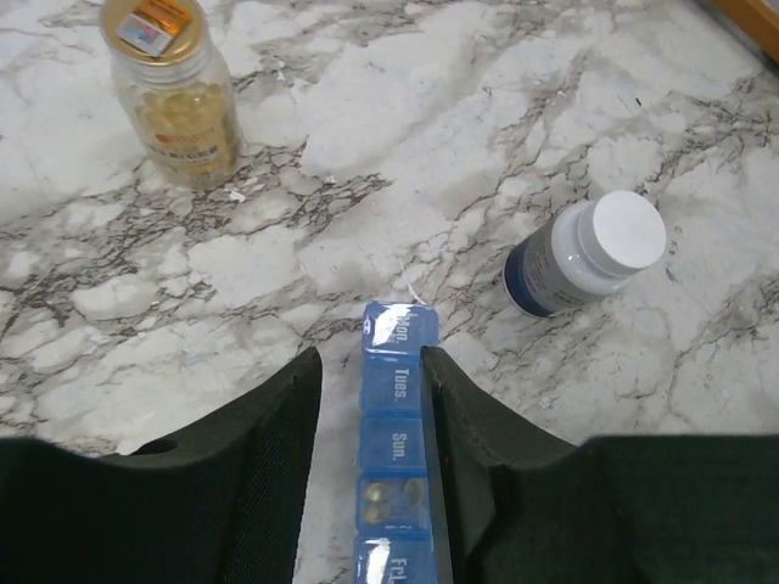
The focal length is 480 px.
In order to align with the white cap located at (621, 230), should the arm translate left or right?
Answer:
Right.
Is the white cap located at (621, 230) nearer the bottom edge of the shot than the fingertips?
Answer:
No.
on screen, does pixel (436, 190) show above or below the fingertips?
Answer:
Above.
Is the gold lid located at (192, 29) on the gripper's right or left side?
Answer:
Left.
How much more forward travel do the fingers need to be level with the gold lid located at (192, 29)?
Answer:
Approx. 12.1 cm.
